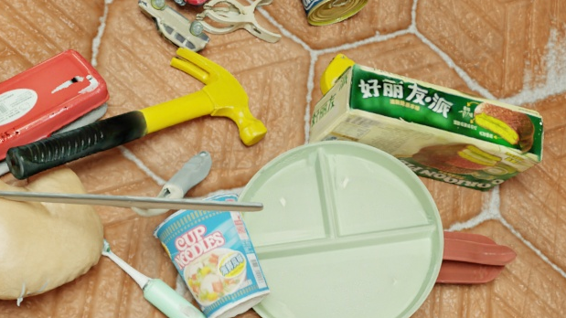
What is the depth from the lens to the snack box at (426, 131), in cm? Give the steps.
Edge pixels: (319, 99), (539, 162)
True span across the view ≈ 26.1 cm
Span in pixels = √((539 - 319)² + (162 - 99)²) = 229 px
Focal length ≈ 840 px
Distance = focal length × true span / span in pixels = 840 × 26.1 / 229 = 95.7 cm
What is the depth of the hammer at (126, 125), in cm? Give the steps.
Edge pixels: (6, 159), (261, 122)
True span across the view ≈ 26.6 cm
Span in pixels = √((261 - 6)² + (159 - 122)²) = 258 px
Distance = focal length × true span / span in pixels = 840 × 26.6 / 258 = 86.6 cm
